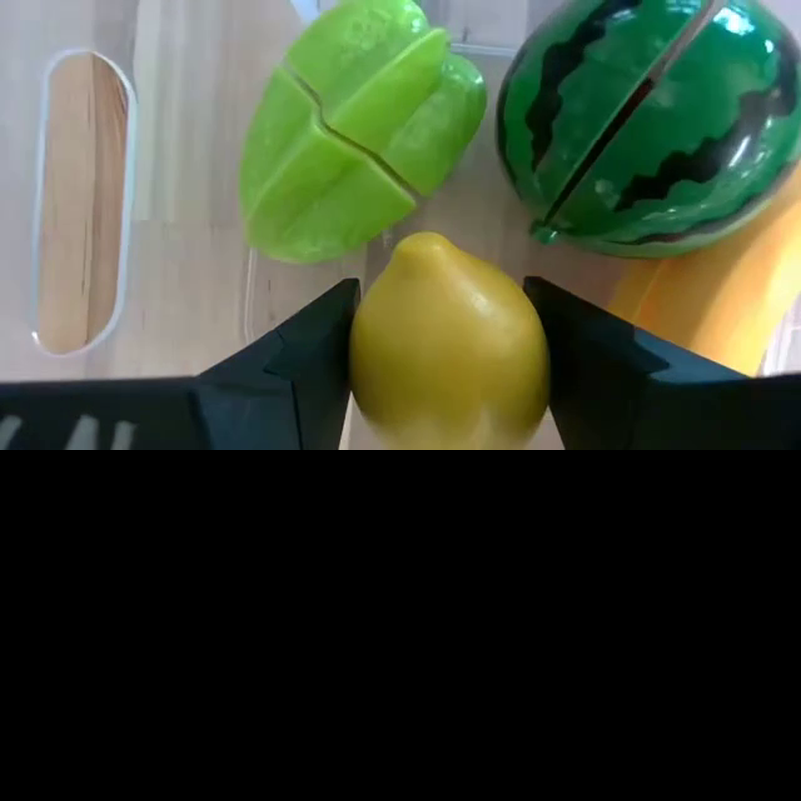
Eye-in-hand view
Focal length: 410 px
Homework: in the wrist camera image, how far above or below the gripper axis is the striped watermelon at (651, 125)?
up: 1.8 in
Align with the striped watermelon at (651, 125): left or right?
right
